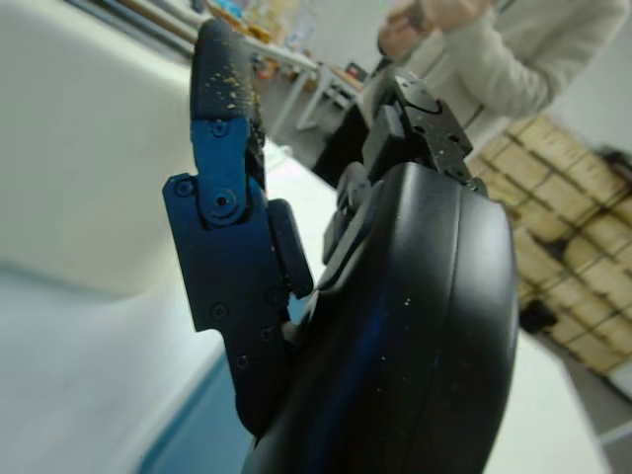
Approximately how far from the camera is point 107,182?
16.3 cm

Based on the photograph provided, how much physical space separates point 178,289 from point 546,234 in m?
3.334

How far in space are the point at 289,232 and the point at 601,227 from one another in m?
3.511

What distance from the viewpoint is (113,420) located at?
0.530ft

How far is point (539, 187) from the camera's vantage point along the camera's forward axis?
262.6 cm

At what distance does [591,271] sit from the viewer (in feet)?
8.404

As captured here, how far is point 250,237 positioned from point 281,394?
0.036 meters

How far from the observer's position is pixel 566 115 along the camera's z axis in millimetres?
2596

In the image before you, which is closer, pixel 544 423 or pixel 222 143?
pixel 222 143

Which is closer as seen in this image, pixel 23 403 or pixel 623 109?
pixel 23 403

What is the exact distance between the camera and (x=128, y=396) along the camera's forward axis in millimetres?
173

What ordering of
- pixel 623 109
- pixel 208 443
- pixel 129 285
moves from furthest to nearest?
pixel 623 109
pixel 129 285
pixel 208 443

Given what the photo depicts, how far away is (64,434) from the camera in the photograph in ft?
0.479

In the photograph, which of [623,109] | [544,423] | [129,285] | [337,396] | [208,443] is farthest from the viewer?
[623,109]

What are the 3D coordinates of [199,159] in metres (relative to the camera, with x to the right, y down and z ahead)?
(-0.024, -0.017, 0.068)

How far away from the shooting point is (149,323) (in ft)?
0.686

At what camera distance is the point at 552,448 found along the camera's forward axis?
351 millimetres

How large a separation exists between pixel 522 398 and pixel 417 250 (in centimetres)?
49.7

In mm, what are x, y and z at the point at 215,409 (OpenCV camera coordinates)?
(-57, 112, 187)

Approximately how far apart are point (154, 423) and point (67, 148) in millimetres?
158

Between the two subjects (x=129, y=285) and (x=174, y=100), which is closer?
(x=174, y=100)

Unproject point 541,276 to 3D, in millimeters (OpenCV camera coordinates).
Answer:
(2193, 407, 2730)

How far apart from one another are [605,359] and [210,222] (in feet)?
13.305
